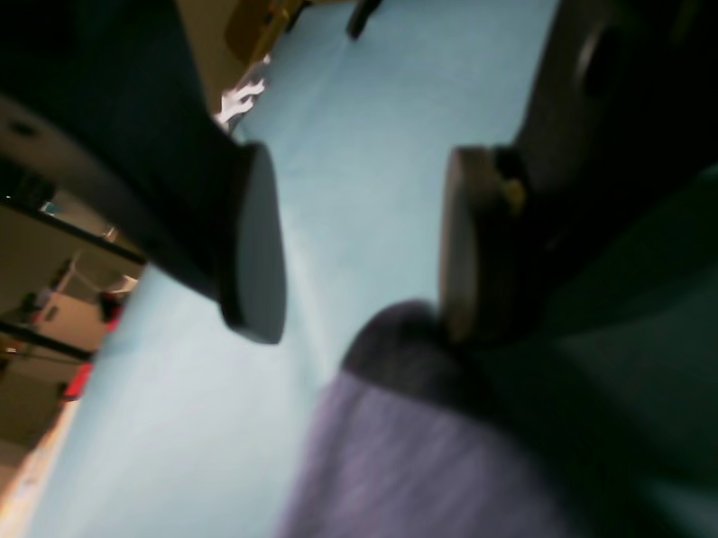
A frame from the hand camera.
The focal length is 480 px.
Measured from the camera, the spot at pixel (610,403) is 8.7 centimetres away.
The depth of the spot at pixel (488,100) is 16.6 centimetres.
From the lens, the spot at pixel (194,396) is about 29.0 centimetres away.
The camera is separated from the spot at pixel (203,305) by 38.1 centimetres.
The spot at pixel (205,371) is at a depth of 29.4 centimetres.
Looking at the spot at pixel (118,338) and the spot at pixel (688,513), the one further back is the spot at pixel (118,338).
